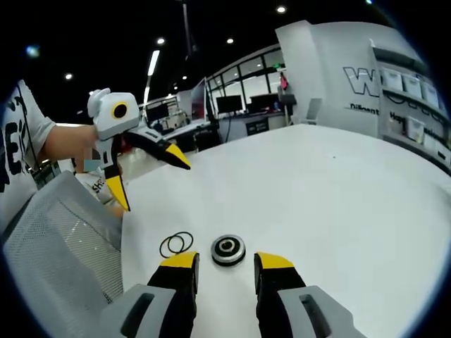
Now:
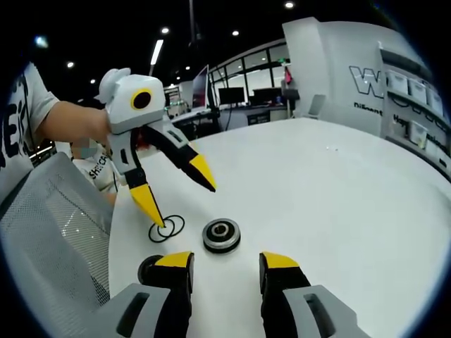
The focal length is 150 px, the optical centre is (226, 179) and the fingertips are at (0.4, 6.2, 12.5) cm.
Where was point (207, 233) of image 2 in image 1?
[215, 248]
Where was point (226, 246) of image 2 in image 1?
[233, 260]
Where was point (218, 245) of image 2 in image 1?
[225, 259]
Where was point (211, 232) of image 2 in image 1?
[219, 247]
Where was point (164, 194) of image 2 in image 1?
[170, 209]
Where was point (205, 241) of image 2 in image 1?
[213, 256]
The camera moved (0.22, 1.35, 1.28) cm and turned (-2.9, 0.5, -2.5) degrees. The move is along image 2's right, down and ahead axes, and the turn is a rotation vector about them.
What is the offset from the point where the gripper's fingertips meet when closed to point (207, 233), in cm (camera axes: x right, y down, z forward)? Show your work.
In image 1: (215, 248)
Lens distortion: small
Without the rotation = (215, 248) rotated by (2.9, -0.5, 2.5) degrees = (211, 238)
Shift in y = 238 - 233 = 5 px, too small to triangulate
Estimated depth: about 15.7 cm
Right of the camera: about -2.1 cm
Down from the camera: about 5.9 cm
Offset = (right, down, depth) - fingertips = (-2.1, 5.9, 15.7) - (0.4, 6.2, 12.5) = (-2.5, -0.3, 3.2) cm
Between the fingers? no
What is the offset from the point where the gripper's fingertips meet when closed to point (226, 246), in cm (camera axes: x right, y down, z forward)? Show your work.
In image 1: (233, 260)
Lens distortion: too large to triangulate
Estimated depth: about 14.3 cm
Right of the camera: about -0.1 cm
Down from the camera: about 6.8 cm
Offset = (right, down, depth) - fingertips = (-0.1, 6.8, 14.3) - (0.4, 6.2, 12.5) = (-0.5, 0.6, 1.8) cm
Between the fingers? no
